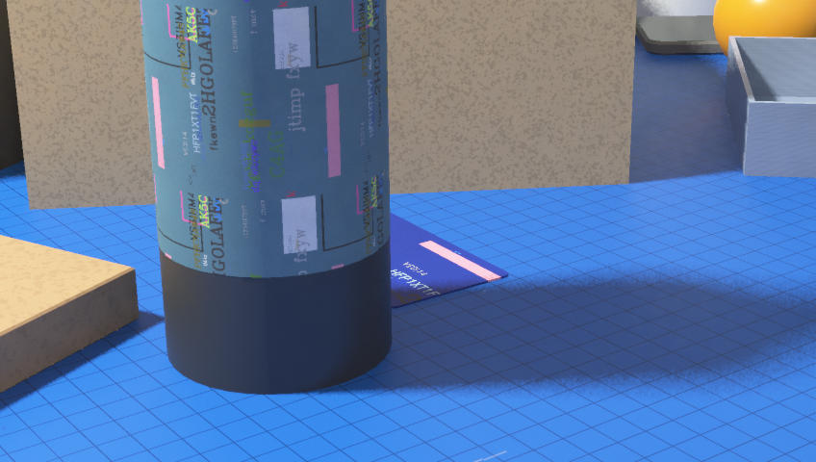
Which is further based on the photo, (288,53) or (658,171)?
(658,171)

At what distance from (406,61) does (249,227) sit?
0.639 feet

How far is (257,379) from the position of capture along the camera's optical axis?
461 millimetres

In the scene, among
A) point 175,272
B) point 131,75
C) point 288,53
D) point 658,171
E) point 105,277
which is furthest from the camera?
point 658,171

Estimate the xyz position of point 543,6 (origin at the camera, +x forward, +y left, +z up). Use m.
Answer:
(0.615, -0.057, 0.094)

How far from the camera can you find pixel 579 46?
0.623 metres

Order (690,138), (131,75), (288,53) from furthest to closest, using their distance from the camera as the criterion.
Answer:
(690,138) → (131,75) → (288,53)

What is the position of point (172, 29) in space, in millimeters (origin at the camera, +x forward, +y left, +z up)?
(429, 69, 59)

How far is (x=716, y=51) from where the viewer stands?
0.859 meters

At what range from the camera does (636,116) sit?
2.440 ft

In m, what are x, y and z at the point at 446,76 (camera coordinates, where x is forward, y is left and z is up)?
(0.622, -0.016, 0.065)

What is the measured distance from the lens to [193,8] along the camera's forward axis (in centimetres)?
42.2

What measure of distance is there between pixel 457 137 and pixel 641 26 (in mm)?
302

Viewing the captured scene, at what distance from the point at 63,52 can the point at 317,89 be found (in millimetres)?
209

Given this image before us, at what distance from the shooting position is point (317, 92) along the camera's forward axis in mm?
432

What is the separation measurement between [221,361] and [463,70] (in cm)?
21.0

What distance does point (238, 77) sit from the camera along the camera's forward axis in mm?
426

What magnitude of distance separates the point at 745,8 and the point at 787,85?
50 mm

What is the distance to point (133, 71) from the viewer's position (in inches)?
23.96

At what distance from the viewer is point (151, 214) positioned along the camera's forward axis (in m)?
0.618

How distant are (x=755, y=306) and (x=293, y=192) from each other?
0.182m

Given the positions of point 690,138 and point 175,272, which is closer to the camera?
point 175,272
